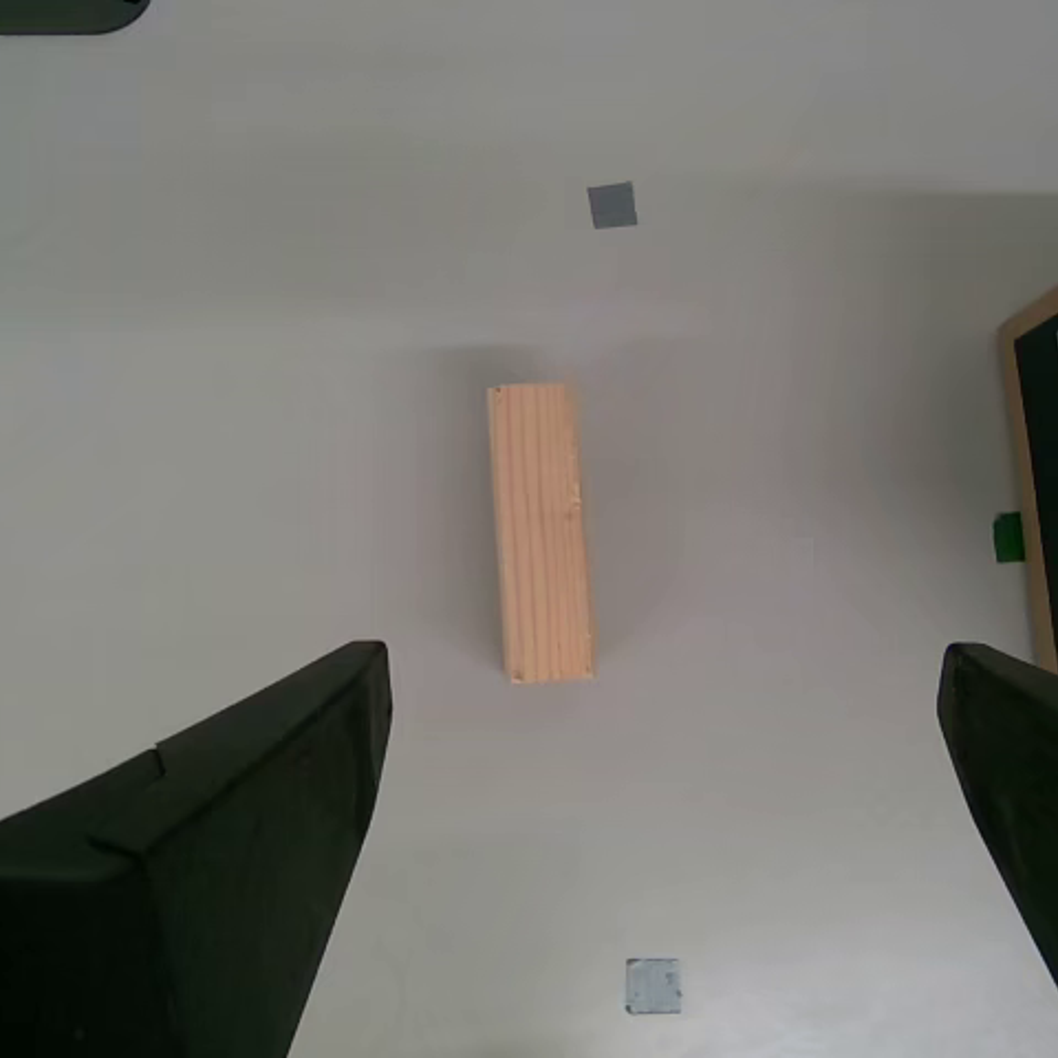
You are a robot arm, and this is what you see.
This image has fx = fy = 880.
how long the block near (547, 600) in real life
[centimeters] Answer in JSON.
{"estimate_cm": 12.2}

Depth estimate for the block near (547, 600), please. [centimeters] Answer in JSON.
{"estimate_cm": 35.4}

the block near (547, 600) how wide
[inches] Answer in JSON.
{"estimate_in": 1.4}

